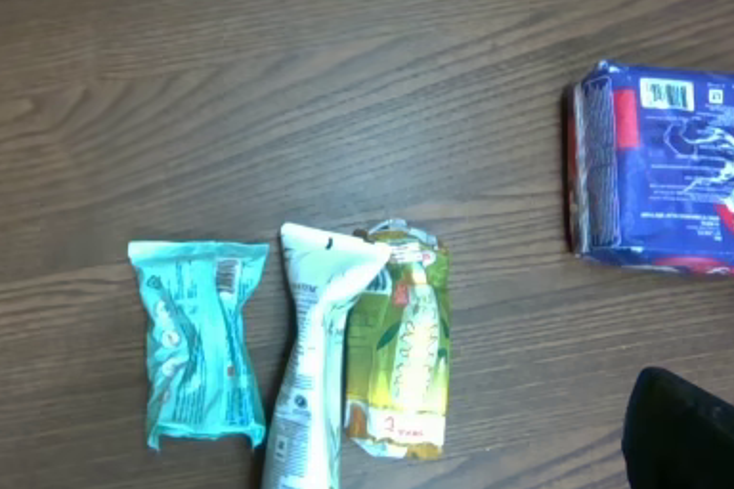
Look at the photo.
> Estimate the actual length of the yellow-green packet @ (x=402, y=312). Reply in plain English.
A ruler laid along the yellow-green packet @ (x=402, y=312) would read about 14 cm.
